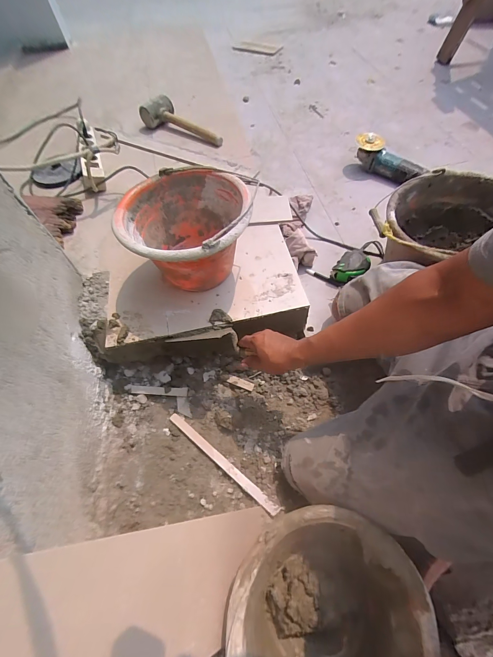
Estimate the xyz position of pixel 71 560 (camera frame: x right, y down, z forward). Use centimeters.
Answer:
(-16.2, 21.5, 26.7)

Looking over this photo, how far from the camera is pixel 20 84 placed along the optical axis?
1.039 metres

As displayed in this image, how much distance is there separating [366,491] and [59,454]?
1.555 feet

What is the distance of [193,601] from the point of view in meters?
0.365

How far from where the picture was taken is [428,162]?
0.979 metres

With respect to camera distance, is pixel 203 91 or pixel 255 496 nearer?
pixel 255 496

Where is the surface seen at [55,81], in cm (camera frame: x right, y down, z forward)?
(-70.4, -91.2, 106.3)

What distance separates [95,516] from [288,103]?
1.523m

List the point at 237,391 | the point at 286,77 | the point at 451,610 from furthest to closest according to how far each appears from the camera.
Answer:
the point at 286,77
the point at 237,391
the point at 451,610

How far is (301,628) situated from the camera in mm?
435

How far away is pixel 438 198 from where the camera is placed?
0.665 meters

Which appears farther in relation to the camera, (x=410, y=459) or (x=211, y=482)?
(x=211, y=482)

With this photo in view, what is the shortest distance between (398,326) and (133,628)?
17.27 inches

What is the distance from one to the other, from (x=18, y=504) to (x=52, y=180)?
32.42 inches

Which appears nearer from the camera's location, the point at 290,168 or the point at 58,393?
the point at 58,393

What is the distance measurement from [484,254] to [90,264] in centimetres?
72.5

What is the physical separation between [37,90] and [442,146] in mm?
1485

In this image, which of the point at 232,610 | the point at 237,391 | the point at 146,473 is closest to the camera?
the point at 232,610

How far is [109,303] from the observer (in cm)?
62.1

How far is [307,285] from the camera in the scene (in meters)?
0.746

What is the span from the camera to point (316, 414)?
0.651m

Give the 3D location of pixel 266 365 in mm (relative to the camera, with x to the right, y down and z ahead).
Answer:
(36, 65, 506)

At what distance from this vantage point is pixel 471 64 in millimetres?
1304
